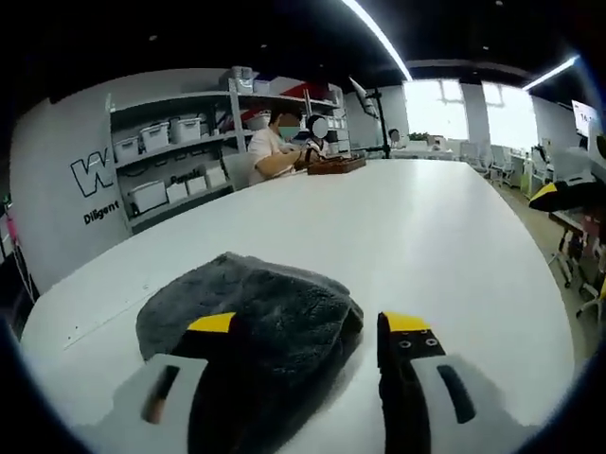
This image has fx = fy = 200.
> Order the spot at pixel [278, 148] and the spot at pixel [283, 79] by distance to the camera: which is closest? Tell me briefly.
The spot at pixel [278, 148], it seems.
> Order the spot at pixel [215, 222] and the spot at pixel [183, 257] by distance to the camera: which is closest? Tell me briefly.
The spot at pixel [183, 257], it seems.
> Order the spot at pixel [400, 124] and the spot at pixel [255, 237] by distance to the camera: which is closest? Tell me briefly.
The spot at pixel [255, 237], it seems.
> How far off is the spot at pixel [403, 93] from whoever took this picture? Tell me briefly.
Estimated at 4.46 m.
